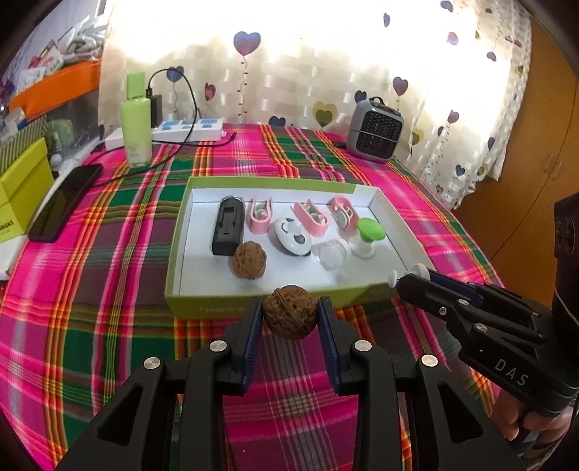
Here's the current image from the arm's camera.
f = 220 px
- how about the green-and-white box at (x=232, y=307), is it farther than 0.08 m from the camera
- Yes.
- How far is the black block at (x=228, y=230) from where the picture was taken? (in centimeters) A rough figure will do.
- 19 cm.
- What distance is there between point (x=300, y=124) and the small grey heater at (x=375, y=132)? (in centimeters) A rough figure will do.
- 22 cm.
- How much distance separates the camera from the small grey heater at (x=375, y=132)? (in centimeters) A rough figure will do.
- 40 cm.
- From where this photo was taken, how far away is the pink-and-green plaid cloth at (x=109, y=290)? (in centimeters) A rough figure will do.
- 15 cm.
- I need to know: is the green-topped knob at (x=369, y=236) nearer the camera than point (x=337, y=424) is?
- No.
